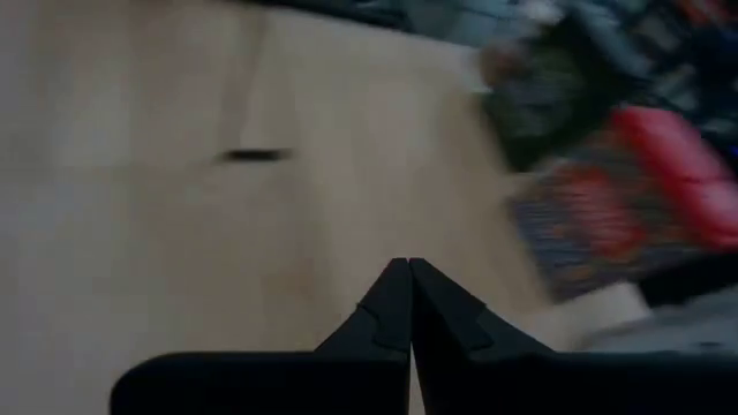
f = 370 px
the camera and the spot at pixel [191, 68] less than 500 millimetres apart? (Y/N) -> Y
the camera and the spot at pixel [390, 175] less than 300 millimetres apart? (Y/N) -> Y
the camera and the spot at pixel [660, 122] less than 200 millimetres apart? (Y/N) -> Y
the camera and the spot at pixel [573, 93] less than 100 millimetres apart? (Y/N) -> N
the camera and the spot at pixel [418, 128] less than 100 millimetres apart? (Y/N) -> N
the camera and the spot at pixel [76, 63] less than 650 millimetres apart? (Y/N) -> Y
